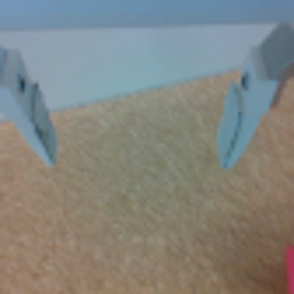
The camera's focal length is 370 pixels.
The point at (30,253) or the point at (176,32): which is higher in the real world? point at (176,32)
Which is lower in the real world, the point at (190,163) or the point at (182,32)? point at (190,163)
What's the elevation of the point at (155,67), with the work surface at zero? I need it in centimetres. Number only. 1.8
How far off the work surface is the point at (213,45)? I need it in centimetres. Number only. 2.6
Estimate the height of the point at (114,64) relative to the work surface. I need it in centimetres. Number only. 3.1
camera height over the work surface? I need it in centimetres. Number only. 30.9
